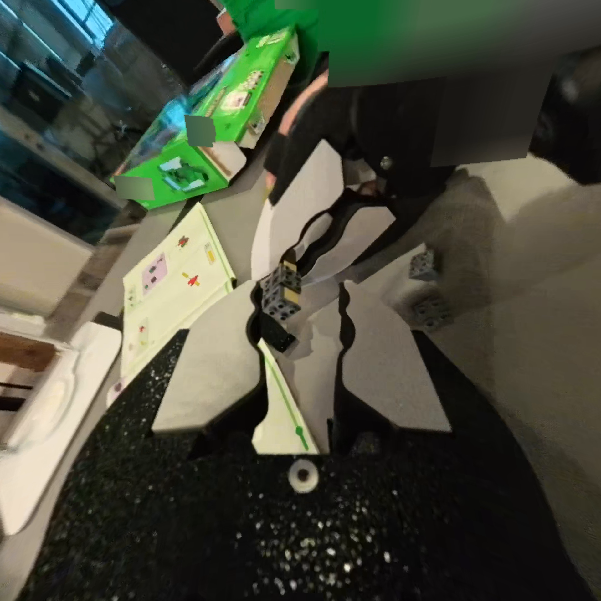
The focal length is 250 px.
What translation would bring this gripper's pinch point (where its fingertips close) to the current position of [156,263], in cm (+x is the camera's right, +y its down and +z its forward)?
(-21.2, -4.5, 22.6)

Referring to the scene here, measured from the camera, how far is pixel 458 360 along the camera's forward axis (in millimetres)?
132

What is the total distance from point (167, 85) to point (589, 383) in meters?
4.09

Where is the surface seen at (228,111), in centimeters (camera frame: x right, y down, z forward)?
(-8.6, -22.5, 30.1)

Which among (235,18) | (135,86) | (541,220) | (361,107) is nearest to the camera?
(361,107)

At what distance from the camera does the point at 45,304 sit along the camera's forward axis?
2.81 m

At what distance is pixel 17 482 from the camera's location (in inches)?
11.33

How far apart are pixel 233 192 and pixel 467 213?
11.55 inches

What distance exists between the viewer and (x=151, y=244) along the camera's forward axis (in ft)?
1.37

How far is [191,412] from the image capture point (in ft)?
0.21

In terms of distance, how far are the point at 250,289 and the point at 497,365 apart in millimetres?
124

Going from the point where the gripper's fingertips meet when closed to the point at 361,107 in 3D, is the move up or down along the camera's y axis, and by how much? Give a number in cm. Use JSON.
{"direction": "up", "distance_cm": 7.5}

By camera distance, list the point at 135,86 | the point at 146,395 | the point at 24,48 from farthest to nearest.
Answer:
the point at 24,48 > the point at 135,86 > the point at 146,395

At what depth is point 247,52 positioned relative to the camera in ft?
1.16

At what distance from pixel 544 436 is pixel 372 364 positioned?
0.09 m

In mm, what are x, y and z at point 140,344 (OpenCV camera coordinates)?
(-184, 51, 290)

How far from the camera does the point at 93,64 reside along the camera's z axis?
3.37 meters

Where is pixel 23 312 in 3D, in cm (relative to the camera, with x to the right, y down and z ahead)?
(-295.1, 12.8, 268.5)

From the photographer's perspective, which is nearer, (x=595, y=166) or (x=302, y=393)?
(x=595, y=166)

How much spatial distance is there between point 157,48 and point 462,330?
4.393ft

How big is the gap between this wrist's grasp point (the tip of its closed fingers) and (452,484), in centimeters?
10.8

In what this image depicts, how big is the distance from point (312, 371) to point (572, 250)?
0.15 metres

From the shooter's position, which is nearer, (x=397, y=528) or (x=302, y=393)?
(x=397, y=528)

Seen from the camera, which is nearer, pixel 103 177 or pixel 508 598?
pixel 508 598

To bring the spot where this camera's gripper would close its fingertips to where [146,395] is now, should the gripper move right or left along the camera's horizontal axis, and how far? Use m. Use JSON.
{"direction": "left", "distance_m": 0.042}

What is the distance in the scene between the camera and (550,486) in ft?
0.32

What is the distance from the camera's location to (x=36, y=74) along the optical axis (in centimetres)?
317.0
